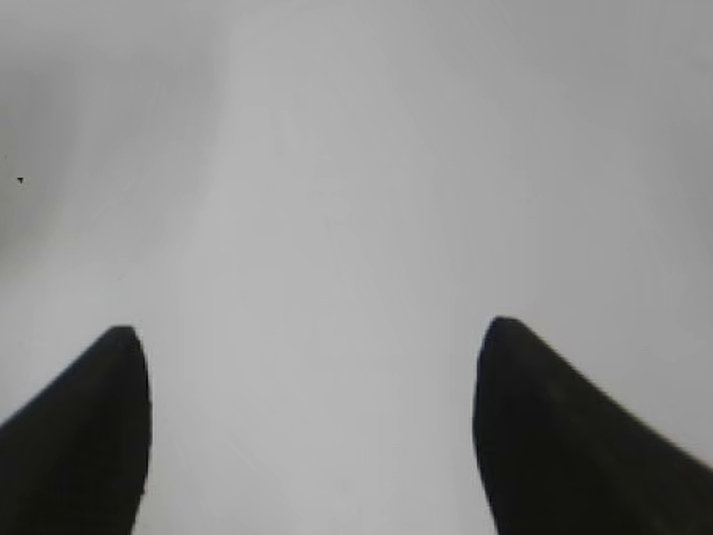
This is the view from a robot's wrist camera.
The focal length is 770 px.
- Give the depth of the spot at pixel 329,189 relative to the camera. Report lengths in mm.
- 397 mm
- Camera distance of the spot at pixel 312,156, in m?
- 0.409 m
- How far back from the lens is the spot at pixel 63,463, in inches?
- 3.3 in
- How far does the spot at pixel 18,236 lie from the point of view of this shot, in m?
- 0.388 m
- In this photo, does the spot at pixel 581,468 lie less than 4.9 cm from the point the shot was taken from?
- No
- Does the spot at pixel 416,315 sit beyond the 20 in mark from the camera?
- No
